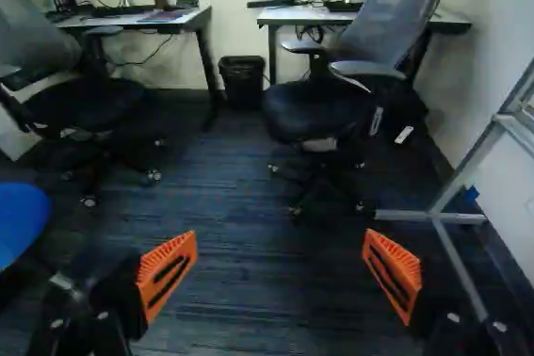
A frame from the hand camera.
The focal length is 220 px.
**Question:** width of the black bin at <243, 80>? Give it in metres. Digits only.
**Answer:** 0.322

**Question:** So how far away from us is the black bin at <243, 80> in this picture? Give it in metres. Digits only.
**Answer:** 1.837

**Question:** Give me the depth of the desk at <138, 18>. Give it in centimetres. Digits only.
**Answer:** 140.2

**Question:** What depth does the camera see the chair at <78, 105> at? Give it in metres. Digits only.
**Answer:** 1.088

